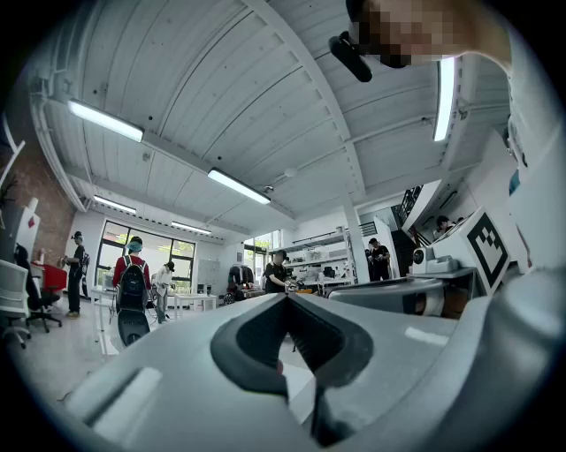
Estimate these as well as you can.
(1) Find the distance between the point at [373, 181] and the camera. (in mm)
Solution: 2491 mm
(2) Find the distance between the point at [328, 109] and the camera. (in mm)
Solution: 1236 mm
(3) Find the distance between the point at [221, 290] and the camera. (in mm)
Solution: 4989 mm
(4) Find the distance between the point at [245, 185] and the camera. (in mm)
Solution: 2007 mm
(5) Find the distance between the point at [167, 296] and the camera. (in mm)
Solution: 3297 mm
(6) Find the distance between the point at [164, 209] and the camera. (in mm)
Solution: 2605 mm
